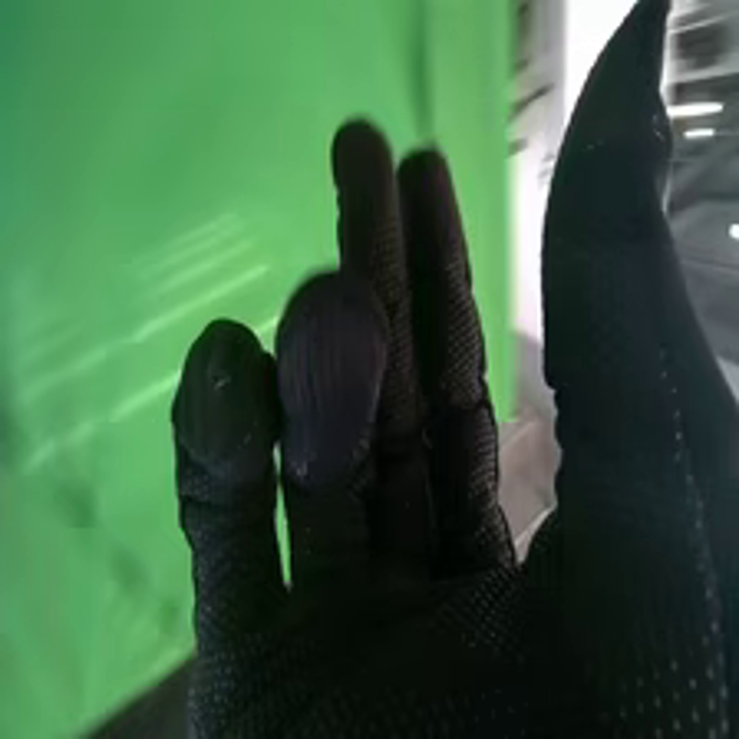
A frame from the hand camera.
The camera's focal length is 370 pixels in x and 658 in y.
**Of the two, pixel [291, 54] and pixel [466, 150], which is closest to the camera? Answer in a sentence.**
That would be pixel [291, 54].

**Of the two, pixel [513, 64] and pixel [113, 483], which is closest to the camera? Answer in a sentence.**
That would be pixel [113, 483].

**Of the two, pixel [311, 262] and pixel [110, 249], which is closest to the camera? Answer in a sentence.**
That would be pixel [110, 249].

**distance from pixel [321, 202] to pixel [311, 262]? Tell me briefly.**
Roughly 112 mm in a straight line.

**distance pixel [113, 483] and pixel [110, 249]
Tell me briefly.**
About 412 mm.

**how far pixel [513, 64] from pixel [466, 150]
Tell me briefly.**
249 mm

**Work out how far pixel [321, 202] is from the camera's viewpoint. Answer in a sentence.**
Pixel [321, 202] sits about 1156 mm away.

